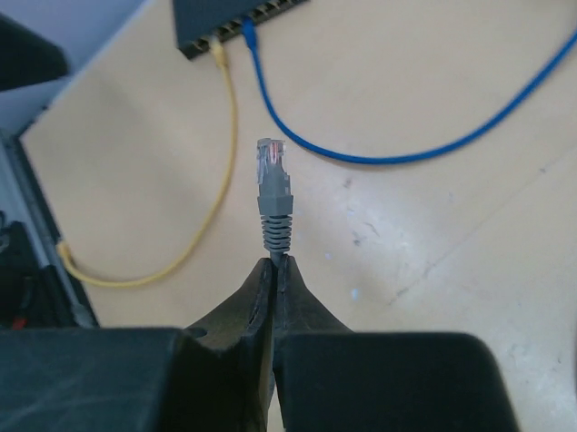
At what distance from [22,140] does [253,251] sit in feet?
1.418

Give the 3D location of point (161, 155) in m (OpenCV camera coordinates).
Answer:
(-0.145, -0.069, 0.409)

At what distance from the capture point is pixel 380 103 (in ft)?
1.065

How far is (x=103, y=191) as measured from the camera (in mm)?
430

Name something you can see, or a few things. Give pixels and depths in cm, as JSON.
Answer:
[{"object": "plug", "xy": [273, 171], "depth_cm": 13.7}]

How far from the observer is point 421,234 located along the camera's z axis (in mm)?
282

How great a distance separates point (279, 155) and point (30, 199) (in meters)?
0.477

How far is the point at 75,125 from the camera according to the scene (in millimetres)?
485

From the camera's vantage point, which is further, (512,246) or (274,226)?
(512,246)

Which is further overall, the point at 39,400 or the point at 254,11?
the point at 254,11

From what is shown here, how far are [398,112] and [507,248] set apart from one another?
0.468 feet

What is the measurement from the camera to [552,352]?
0.231m

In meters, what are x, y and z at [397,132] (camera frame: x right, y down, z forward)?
(0.095, -0.073, 0.311)

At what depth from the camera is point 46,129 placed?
0.508 m

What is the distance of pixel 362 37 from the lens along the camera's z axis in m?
0.351

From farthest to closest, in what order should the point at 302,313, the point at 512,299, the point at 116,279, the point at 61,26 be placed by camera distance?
1. the point at 61,26
2. the point at 116,279
3. the point at 512,299
4. the point at 302,313

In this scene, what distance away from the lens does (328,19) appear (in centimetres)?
37.2

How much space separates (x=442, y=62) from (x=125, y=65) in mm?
394
